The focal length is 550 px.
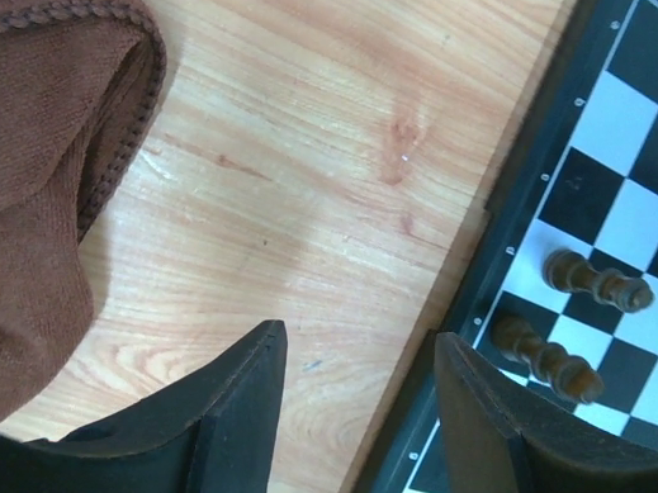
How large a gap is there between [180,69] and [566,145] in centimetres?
14.7

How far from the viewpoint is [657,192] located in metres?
0.23

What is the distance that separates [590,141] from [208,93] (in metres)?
0.15

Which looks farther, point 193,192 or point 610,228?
point 610,228

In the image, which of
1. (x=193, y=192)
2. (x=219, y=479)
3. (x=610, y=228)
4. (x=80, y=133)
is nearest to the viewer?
(x=219, y=479)

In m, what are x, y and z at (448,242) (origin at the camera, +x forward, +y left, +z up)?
(0.227, -0.050, 0.002)

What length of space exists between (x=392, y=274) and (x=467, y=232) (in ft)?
0.12

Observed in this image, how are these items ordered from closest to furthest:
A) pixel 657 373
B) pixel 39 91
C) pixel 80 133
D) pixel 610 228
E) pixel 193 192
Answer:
pixel 39 91 < pixel 80 133 < pixel 193 192 < pixel 610 228 < pixel 657 373

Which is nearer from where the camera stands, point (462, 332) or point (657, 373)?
point (462, 332)

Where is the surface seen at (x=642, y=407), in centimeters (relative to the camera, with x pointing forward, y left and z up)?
(24.7, -14.9, -7.7)

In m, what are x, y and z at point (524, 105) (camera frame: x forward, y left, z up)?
(0.223, -0.080, 0.058)

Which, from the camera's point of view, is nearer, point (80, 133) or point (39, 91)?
point (39, 91)

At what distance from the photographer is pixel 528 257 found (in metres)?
0.22

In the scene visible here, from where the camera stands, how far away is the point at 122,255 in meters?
0.20

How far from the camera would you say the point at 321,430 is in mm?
231

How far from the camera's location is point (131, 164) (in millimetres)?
195

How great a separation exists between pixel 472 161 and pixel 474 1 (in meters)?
0.06

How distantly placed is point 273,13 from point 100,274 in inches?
4.35

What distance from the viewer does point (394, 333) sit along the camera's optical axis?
23.0cm

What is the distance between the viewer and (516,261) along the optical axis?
217 millimetres

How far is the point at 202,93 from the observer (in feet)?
0.64

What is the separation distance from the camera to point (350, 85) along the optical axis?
8.11 inches

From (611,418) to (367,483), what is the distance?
119mm
